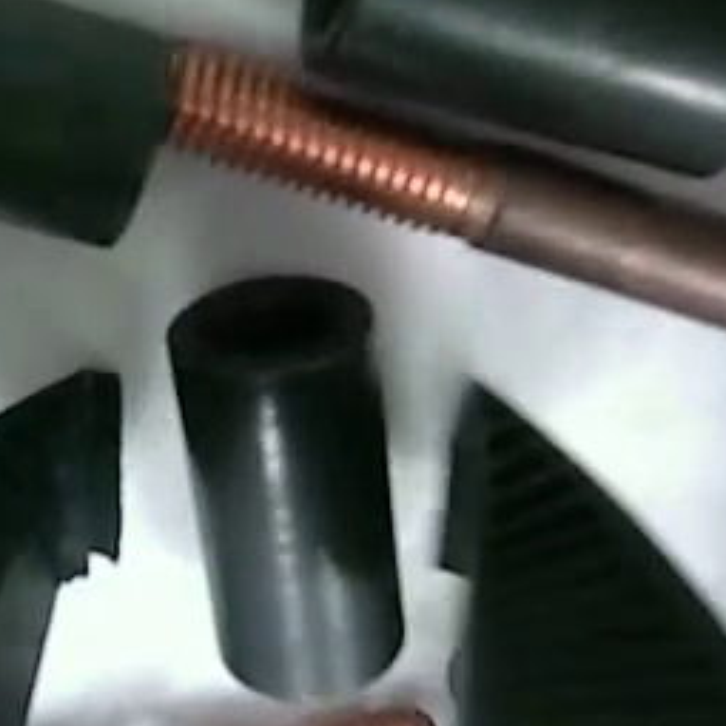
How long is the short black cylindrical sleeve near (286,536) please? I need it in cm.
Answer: 3.7 cm
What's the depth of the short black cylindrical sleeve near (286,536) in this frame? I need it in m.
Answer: 0.105 m
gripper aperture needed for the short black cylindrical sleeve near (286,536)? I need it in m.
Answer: 0.017 m
